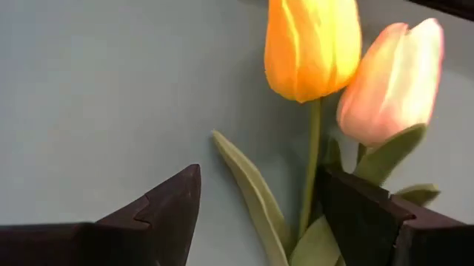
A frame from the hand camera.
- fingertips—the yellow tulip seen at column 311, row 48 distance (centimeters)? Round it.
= 6
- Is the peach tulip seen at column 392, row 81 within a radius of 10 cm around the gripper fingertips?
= yes
